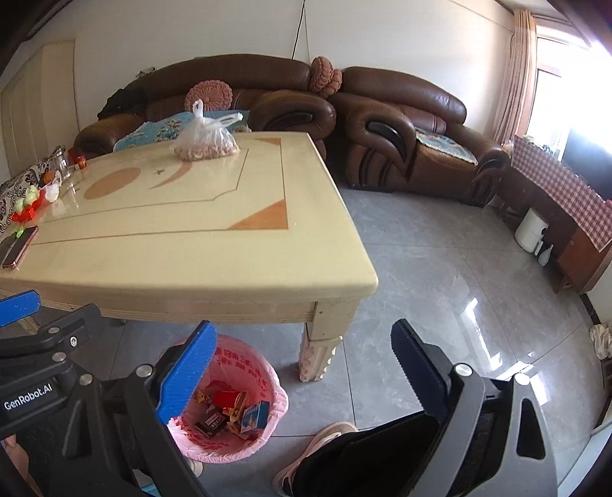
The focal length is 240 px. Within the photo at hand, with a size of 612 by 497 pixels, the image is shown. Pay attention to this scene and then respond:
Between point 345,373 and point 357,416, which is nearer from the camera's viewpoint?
point 357,416

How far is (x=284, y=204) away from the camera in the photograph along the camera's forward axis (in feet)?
1.409

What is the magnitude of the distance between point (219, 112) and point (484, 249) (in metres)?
1.980

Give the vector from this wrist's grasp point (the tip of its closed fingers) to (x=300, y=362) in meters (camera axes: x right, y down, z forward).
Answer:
(-0.007, 0.234, 0.437)

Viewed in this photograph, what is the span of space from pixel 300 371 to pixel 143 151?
3.141 ft

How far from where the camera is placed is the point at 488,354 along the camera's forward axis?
67.0 cm

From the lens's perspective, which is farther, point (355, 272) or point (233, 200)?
point (233, 200)

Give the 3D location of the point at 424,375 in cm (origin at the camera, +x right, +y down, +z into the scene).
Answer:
(4.7, 4.6, 7.5)

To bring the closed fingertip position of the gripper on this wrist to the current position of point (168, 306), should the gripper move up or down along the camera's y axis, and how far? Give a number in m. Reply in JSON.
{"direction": "down", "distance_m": 0.032}

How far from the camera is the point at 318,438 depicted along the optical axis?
0.473 m

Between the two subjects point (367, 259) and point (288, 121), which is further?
point (288, 121)

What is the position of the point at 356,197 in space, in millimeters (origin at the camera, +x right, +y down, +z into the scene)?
(339, -381, 1431)

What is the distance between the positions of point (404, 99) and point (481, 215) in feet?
3.886

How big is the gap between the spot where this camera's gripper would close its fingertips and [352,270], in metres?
0.201

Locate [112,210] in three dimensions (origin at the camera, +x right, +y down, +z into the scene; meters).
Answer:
(-0.428, -0.106, 0.392)

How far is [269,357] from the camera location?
0.670m

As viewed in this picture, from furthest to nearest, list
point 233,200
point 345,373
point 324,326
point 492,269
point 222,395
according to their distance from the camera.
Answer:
point 492,269 > point 345,373 > point 222,395 > point 233,200 > point 324,326

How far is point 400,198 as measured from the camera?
149.9cm

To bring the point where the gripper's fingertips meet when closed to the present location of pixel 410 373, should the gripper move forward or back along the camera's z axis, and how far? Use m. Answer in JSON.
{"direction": "back", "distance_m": 0.045}

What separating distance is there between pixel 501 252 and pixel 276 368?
5.196 feet

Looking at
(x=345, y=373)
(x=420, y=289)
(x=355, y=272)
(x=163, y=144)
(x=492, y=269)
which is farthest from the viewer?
(x=492, y=269)

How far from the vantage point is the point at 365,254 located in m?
0.345

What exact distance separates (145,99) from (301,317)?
2130 mm

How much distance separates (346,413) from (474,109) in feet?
9.867

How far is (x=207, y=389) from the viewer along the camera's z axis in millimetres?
506

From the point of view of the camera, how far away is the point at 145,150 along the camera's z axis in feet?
2.310

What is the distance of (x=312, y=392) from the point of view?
0.597 m
